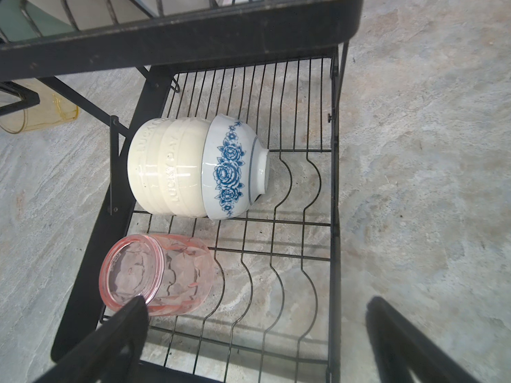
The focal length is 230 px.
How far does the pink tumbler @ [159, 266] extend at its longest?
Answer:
Probably 121mm.
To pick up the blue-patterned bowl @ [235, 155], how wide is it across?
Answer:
Around 70mm, I'd say.
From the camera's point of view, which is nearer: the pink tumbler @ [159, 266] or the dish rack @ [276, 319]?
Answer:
The pink tumbler is the nearer one.
